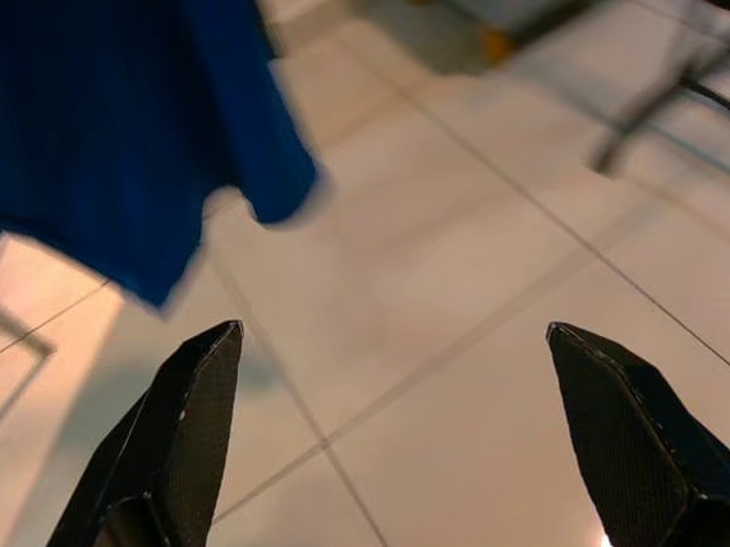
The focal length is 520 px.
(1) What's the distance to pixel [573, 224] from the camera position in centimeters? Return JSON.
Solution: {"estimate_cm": 83.9}
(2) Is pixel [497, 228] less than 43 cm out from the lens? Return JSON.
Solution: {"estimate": false}
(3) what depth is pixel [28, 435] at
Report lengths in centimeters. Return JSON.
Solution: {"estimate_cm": 86.8}
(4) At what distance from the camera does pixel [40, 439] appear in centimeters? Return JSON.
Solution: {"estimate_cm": 85.9}
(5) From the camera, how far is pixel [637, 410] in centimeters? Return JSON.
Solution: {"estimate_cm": 8.0}
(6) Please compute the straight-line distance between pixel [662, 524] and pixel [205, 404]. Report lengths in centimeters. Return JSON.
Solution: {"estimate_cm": 7.0}
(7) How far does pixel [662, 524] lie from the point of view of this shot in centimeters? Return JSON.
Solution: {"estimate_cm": 7.2}
